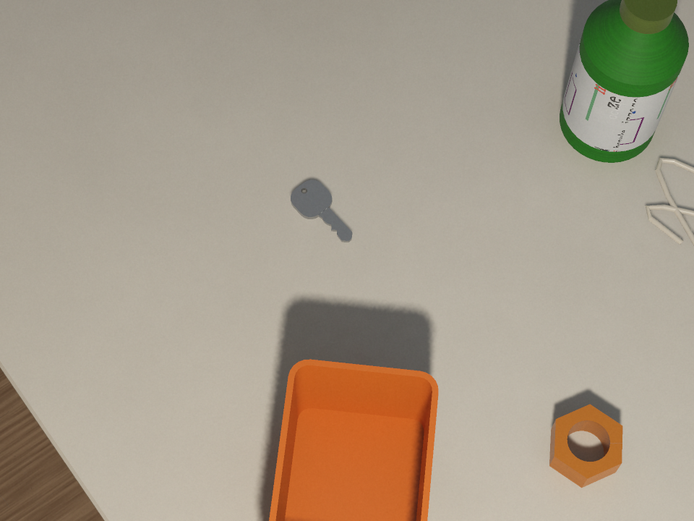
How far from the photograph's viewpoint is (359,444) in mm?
824

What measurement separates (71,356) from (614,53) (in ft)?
1.20

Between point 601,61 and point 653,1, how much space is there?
0.156 ft

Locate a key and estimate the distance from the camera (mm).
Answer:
[319,207], 886 mm

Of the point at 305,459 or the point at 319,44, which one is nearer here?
the point at 305,459

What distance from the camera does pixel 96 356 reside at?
848 millimetres

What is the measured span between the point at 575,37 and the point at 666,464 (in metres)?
0.29

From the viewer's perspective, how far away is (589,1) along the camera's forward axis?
3.129 feet

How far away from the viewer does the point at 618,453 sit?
0.81 metres

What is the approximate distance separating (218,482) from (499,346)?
186 mm

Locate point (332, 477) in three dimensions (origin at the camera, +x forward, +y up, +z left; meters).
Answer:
(0.816, -0.125, 0.009)

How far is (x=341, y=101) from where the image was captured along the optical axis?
92.1 cm

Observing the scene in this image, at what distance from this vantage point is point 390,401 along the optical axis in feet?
2.64

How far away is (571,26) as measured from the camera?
0.95 meters

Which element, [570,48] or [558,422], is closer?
[558,422]

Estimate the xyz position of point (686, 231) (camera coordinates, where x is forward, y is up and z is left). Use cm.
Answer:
(88.2, 1.8, -21.2)

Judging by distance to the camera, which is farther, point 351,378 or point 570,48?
point 570,48

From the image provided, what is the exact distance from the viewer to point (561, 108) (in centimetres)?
91.0
